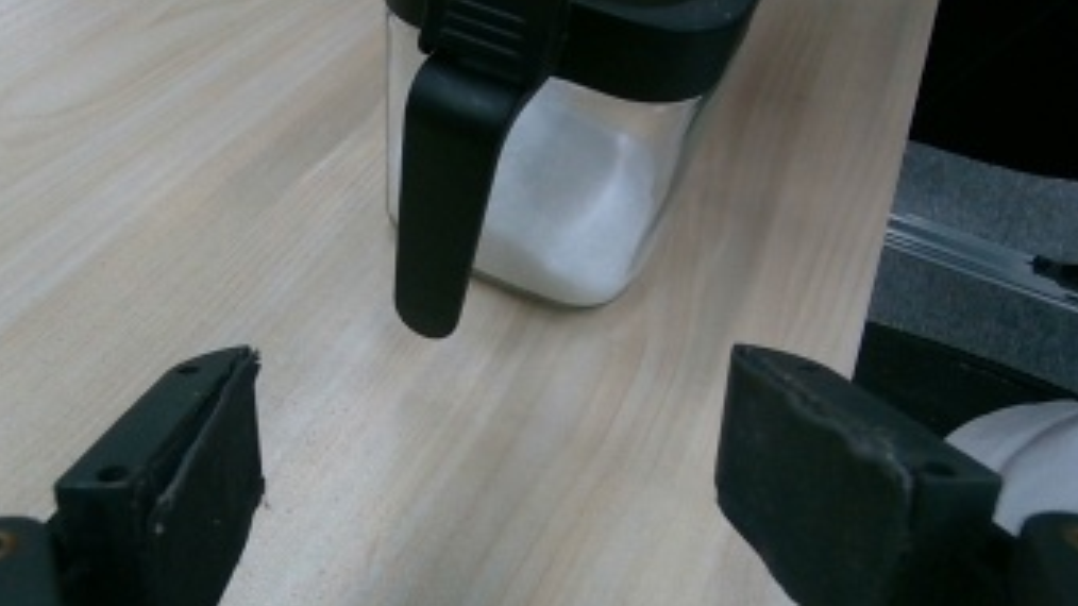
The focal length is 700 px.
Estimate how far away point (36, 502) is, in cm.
14.8
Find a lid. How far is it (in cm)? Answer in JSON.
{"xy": [626, 23], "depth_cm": 11.9}
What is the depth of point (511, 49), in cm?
11.7
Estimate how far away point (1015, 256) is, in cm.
96.8
